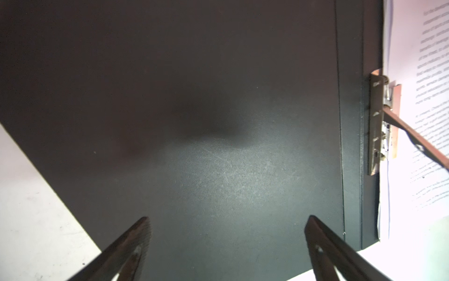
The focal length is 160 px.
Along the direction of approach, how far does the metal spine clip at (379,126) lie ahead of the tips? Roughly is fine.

8 cm.

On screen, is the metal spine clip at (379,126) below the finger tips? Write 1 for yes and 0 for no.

0.

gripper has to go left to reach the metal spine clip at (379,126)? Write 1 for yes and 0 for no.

0

